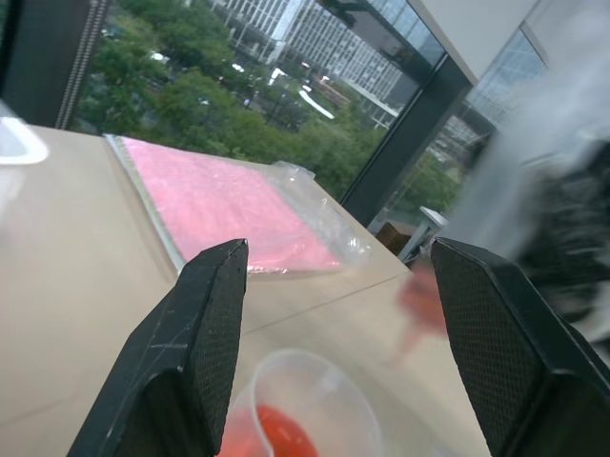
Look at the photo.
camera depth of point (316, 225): 65.6cm
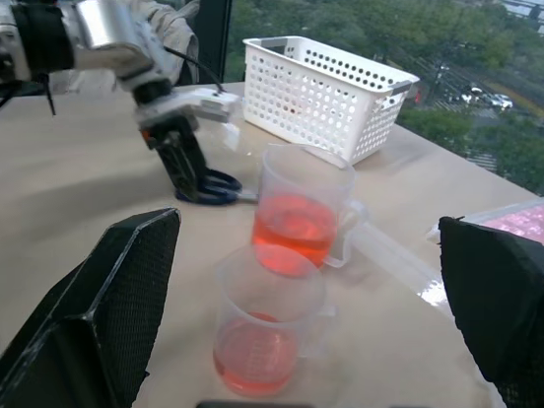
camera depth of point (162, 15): 95.0cm
